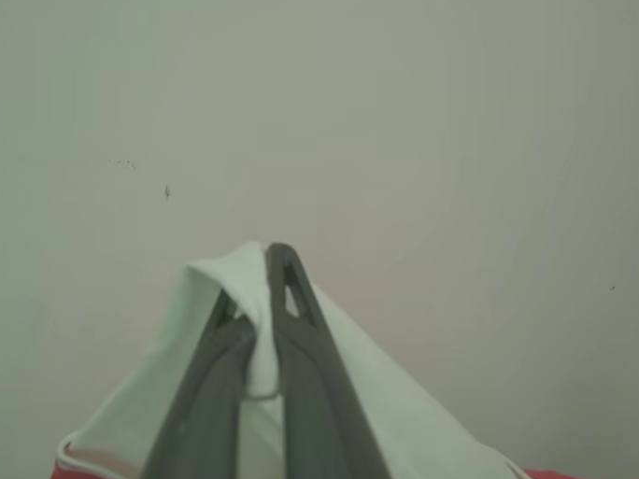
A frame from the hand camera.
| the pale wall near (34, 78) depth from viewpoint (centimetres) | 31.0 |
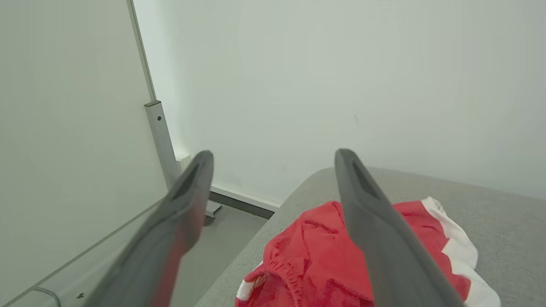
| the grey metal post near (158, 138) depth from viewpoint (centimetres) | 90.7 |
